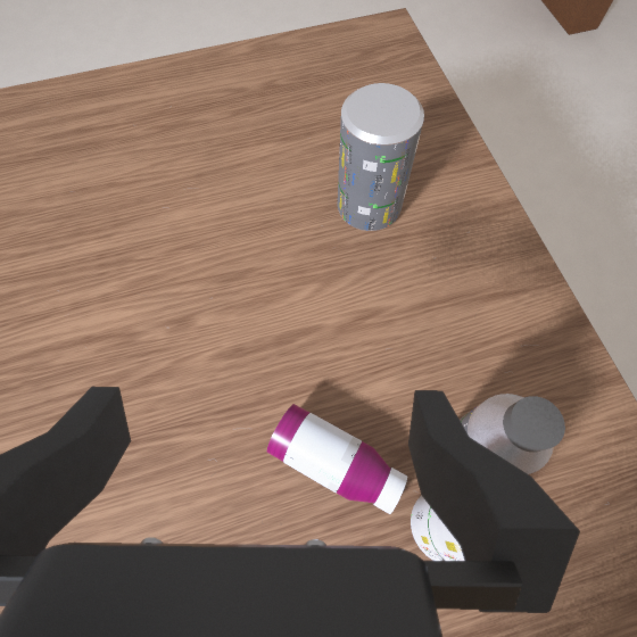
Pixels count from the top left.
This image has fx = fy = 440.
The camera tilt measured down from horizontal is 66°.
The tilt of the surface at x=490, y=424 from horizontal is 62°.
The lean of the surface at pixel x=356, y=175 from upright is 0°.
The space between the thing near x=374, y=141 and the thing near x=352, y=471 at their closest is 190 millimetres.
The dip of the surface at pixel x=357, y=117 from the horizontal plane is 1°.
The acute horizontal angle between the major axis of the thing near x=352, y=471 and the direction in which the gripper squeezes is 28°.
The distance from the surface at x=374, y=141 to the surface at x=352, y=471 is 247 millimetres.
